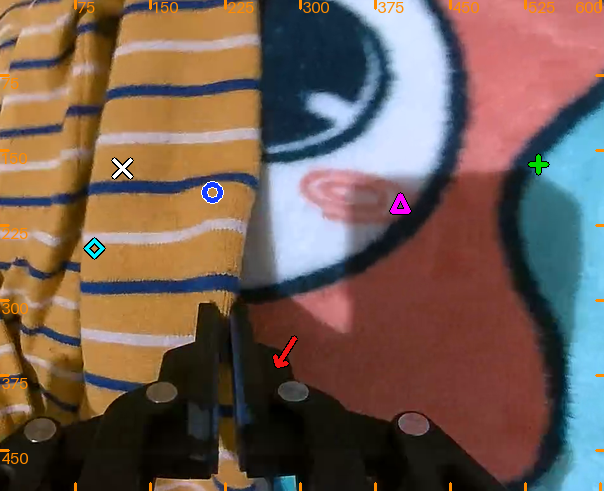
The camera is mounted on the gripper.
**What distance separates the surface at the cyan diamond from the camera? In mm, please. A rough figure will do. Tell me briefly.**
That's 145 mm.

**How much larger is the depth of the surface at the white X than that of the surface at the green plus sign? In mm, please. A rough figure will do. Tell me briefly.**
Roughly 29 mm farther from the camera.

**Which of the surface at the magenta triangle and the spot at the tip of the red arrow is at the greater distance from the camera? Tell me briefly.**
That would be the surface at the magenta triangle.

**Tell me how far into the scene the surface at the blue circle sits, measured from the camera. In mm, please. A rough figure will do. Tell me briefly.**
142 mm, roughly.

